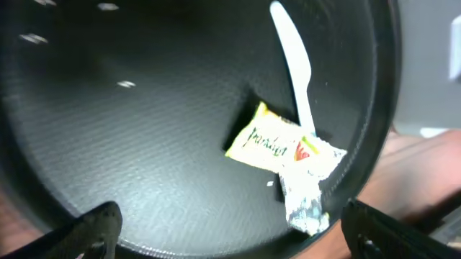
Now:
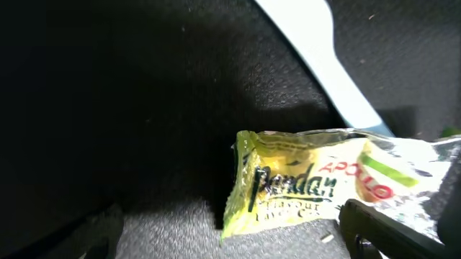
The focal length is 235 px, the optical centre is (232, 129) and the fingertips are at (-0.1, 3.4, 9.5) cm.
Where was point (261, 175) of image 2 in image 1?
[256, 130]
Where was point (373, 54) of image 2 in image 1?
[322, 101]
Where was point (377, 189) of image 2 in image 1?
[303, 154]
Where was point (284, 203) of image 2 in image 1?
[259, 150]
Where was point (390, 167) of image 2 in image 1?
[312, 144]
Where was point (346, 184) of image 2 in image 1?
[291, 151]
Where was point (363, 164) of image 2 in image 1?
[302, 141]
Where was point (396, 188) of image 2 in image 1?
[311, 154]
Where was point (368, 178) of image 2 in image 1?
[302, 148]
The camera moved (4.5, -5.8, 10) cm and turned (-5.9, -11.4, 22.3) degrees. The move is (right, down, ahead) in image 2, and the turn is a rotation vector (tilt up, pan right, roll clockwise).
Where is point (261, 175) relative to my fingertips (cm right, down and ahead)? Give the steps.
In image 1: (256, 130)
Lens distortion: small
With the camera's turn undone = (256, 130) rotated by (5.9, 11.4, -22.3) degrees = (298, 87)
Disparity in y = 87 - 175 = -88 px
Pixels from centre = 87 - 129 = -42 px
Depth = (focal length × move down - pixels from centre × move ahead) / disparity = (235 × (-5.8) - (-42) × 10) / (-88) = (-1363 - (-420)) / (-88) = -943 / (-88) = 10.7 cm
Right of the camera = (x - centre x) × depth / focal length = (261 - 232) × 10.7 / 235 = 1.3 cm
Down from the camera = (y - centre y) × depth / focal length = (175 - 129) × 10.7 / 235 = 2.1 cm
From the fingertips = (right, down, depth) - fingertips = (1.3, 2.1, 10.7) - (-0.1, 3.4, 9.5) = (1.4, -1.3, 1.2) cm
Between the fingers? no
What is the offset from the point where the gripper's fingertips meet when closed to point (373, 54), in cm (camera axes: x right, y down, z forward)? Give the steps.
In image 1: (322, 101)
Lens distortion: small
With the camera's turn undone = (322, 101) rotated by (5.9, 11.4, -22.3) degrees = (358, 26)
Disparity in y = 26 - 54 = -28 px
Pixels from centre = 26 - 129 = -103 px
Depth = (focal length × move down - pixels from centre × move ahead) / disparity = (235 × (-5.8) - (-103) × 10) / (-28) = (-1363 - (-1030)) / (-28) = -333 / (-28) = 11.9 cm
Right of the camera = (x - centre x) × depth / focal length = (373 - 232) × 11.9 / 235 = 7.1 cm
Down from the camera = (y - centre y) × depth / focal length = (54 - 129) × 11.9 / 235 = -3.8 cm
From the fingertips = (right, down, depth) - fingertips = (7.1, -3.8, 11.9) - (-0.1, 3.4, 9.5) = (7.2, -7.2, 2.4) cm
Between the fingers? no
